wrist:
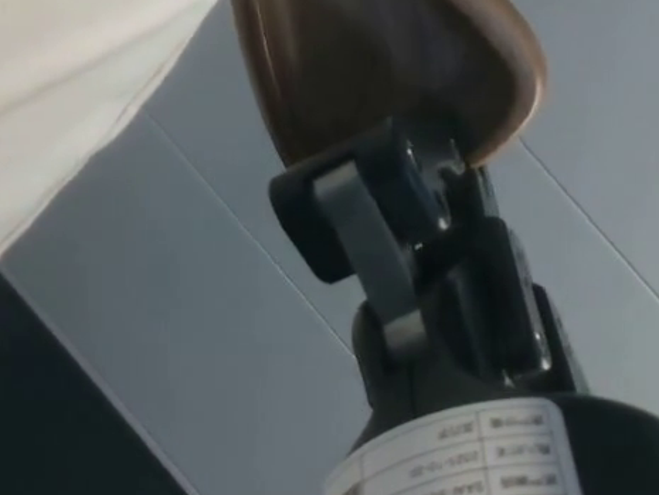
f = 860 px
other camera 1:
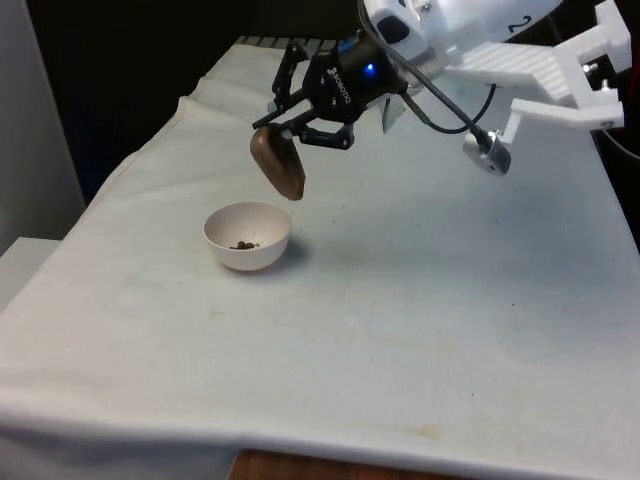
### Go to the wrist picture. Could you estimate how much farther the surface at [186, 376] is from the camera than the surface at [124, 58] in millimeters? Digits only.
262

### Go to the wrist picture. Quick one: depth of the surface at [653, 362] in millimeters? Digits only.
689

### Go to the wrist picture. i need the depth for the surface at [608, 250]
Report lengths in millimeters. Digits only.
683

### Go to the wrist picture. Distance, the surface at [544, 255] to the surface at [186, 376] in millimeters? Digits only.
323

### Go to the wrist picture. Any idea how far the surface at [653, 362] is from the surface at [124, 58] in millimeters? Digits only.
467

